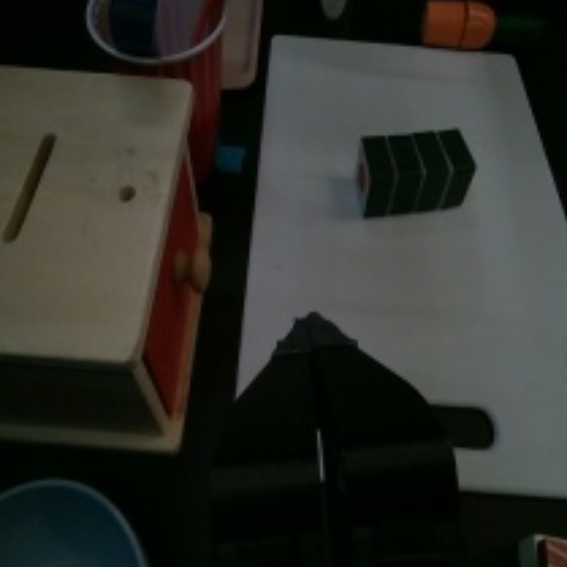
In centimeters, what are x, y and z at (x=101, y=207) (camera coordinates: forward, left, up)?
(25.1, 10.8, 3.4)

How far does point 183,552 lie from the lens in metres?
0.266

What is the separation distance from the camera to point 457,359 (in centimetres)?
32.2

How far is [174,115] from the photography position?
0.939ft

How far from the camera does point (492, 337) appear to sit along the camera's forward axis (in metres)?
0.330

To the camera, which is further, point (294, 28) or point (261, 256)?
point (294, 28)

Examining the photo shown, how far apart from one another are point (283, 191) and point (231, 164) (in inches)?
2.25

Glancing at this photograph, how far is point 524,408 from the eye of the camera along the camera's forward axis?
304 millimetres

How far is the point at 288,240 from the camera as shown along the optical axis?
37.4 centimetres

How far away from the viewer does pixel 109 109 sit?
0.949 feet

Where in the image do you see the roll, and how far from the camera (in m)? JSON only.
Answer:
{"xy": [416, 172], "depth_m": 0.353}

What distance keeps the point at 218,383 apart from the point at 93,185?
13.5cm

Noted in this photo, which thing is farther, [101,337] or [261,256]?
[261,256]

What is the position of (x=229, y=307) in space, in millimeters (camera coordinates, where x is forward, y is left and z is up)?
(345, 44, -15)

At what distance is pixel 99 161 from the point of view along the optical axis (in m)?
0.268

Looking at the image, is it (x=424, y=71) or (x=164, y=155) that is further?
(x=424, y=71)

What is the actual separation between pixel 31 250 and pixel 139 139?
8.3cm

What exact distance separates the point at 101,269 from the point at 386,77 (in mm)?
370

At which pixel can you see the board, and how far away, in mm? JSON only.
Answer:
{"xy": [467, 302], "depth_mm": 344}
